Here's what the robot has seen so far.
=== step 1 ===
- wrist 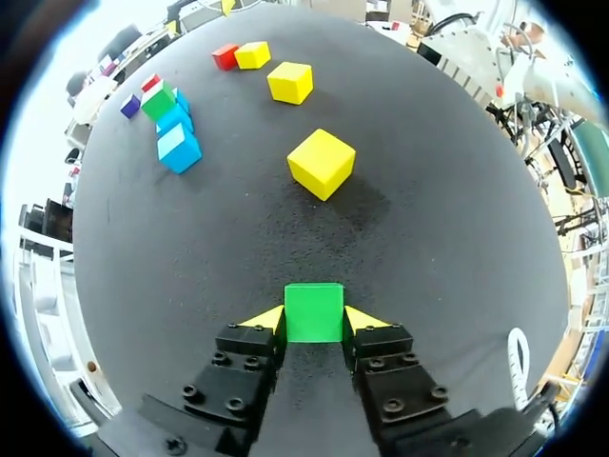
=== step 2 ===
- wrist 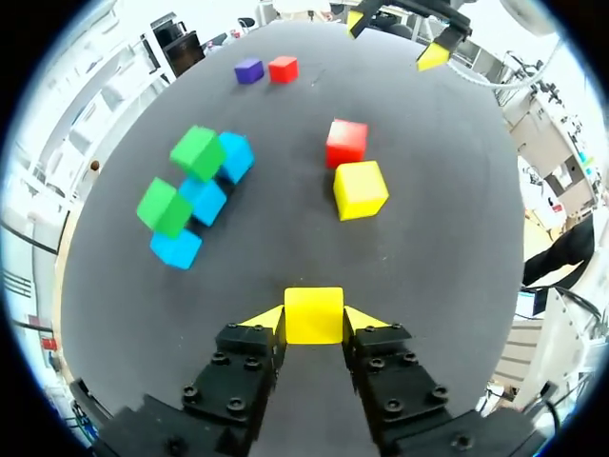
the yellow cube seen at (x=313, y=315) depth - 10.1 cm.
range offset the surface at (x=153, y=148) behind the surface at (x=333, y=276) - 5.1 cm.
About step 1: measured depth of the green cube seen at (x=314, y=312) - 9.3 cm.
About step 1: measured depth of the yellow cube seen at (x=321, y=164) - 11.3 cm.
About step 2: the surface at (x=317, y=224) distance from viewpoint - 16.0 cm.
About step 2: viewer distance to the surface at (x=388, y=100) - 20.5 cm.
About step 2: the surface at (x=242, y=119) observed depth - 20.0 cm.
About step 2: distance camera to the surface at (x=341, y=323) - 9.9 cm.
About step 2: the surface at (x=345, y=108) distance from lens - 19.9 cm.
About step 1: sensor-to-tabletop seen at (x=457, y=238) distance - 12.5 cm.
